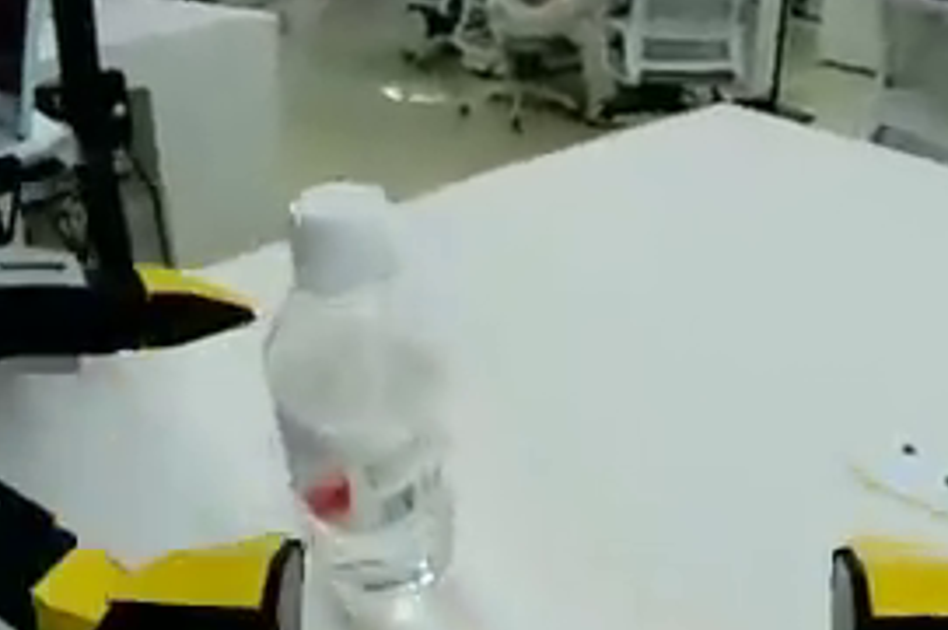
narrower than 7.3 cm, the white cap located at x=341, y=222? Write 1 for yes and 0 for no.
1

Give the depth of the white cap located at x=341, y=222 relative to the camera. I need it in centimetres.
Around 21.0 cm.

